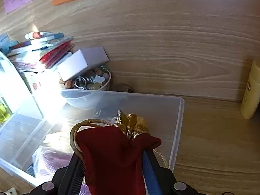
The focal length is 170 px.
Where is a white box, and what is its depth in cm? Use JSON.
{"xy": [82, 62], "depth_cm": 27.8}
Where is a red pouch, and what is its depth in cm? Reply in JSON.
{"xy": [115, 163], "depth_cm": 11.1}
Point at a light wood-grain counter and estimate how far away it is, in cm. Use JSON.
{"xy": [219, 139], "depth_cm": 22.3}
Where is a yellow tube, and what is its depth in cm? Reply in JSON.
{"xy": [253, 90], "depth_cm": 19.4}
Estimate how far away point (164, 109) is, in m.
0.221
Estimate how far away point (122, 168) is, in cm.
11.0
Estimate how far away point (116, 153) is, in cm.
11.3
